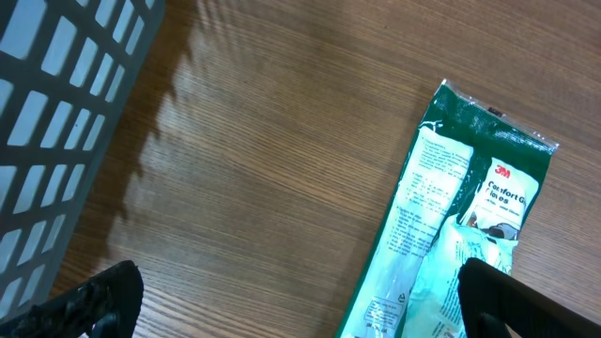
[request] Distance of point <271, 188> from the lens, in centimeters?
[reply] 27.1
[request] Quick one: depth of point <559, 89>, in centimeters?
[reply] 30.7
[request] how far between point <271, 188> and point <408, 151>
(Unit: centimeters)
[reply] 13.1
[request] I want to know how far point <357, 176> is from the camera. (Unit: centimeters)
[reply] 28.0
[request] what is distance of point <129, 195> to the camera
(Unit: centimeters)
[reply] 25.7
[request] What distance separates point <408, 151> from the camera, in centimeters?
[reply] 28.5
